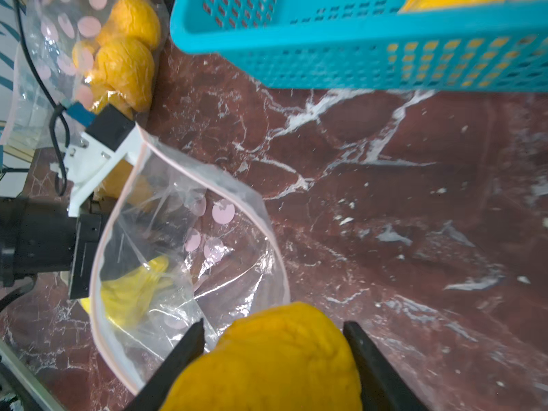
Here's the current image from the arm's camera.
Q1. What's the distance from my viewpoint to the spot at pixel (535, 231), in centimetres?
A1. 16.4

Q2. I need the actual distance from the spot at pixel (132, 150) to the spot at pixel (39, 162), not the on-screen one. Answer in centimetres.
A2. 41.3

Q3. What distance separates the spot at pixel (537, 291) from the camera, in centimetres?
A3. 15.9

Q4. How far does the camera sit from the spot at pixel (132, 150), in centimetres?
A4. 20.5

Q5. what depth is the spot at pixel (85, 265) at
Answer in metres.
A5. 0.178

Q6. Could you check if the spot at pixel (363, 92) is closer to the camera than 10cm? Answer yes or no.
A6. no

